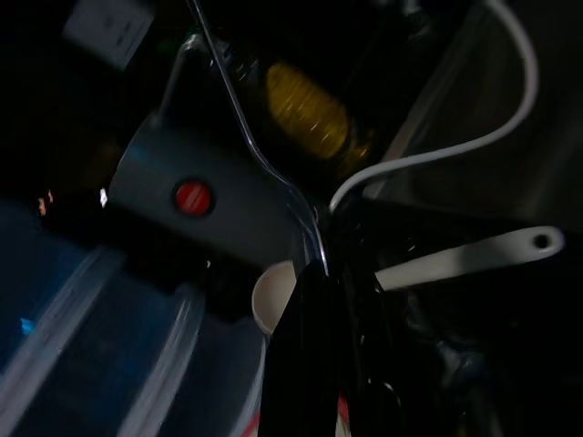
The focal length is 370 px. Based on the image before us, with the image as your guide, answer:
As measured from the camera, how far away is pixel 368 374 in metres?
0.066

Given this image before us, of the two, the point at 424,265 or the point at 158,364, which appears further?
the point at 158,364

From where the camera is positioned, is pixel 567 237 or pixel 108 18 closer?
pixel 567 237

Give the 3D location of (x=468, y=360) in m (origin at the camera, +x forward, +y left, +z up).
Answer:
(0.188, -0.088, -0.073)

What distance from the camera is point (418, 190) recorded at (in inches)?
15.90

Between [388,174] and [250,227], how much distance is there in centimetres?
17.6

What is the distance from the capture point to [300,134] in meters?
0.477

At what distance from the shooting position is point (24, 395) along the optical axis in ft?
0.914

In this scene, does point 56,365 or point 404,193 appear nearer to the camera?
point 56,365

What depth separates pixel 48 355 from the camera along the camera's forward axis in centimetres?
29.0

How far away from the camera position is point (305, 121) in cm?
47.4

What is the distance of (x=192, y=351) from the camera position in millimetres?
335

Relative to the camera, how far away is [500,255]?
20.7 cm

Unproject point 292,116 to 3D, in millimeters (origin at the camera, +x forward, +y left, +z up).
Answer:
(471, 5, 131)

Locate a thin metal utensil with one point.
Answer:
[241,118]

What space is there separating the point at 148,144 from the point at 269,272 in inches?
6.99

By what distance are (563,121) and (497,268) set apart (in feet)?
1.195

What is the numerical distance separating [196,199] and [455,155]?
0.297m
